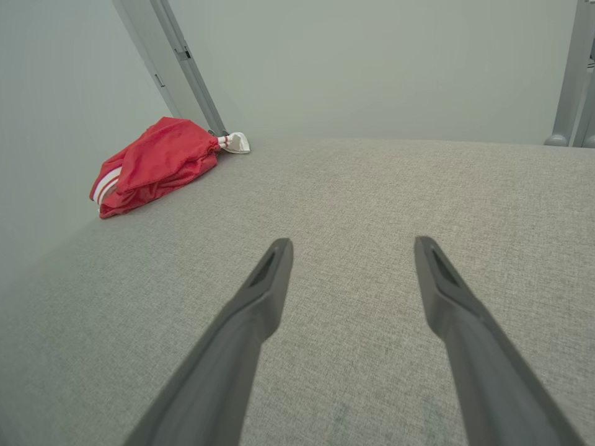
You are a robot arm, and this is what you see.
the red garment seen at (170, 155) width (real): 8.4 cm
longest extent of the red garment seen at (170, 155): 19.2 cm
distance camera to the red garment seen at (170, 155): 44.0 cm
